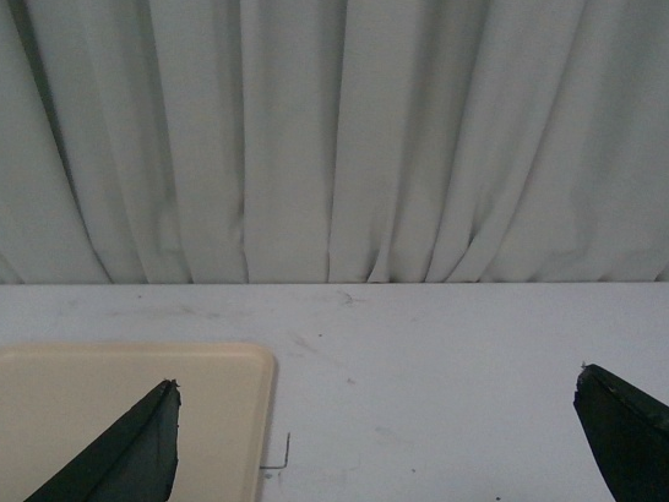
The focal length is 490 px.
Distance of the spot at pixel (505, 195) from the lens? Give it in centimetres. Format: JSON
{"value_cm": 55}
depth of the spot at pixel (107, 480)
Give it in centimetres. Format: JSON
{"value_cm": 7}
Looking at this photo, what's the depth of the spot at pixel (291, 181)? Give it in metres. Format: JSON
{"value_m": 0.54}
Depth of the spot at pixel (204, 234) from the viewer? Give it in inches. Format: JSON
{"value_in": 22}
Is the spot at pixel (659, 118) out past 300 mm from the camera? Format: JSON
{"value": true}
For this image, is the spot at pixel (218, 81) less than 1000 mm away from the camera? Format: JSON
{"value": true}
